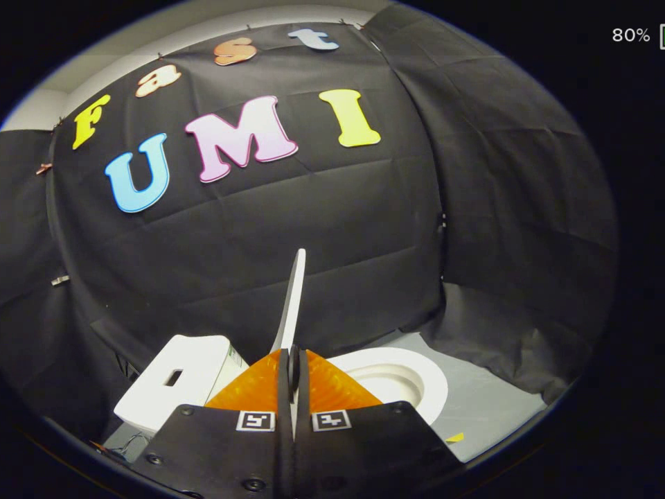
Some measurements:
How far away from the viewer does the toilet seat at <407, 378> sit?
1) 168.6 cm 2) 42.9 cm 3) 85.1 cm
2)

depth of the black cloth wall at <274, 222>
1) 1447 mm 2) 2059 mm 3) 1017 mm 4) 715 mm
4)

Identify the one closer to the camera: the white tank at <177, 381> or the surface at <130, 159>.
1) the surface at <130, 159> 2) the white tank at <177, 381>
2)

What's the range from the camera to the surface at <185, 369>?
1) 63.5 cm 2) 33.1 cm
2)

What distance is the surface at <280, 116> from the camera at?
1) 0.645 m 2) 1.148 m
1)

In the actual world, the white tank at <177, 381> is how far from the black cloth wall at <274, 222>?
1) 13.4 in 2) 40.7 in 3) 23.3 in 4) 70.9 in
3)

